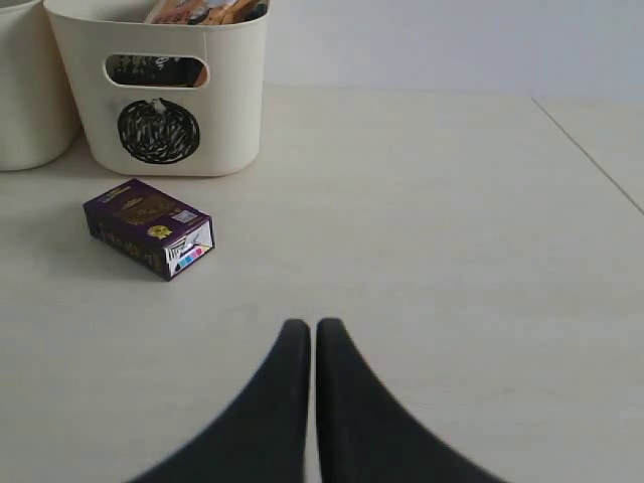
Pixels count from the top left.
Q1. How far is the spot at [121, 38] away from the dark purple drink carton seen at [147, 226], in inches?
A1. 5.6

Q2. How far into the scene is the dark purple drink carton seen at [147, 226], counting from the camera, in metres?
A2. 0.364

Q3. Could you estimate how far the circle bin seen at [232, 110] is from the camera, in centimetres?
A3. 43.3

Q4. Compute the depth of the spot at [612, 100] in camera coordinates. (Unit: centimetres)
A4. 69.6

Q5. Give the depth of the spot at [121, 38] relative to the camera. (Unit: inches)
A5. 14.8

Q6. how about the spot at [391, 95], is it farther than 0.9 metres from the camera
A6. Nope

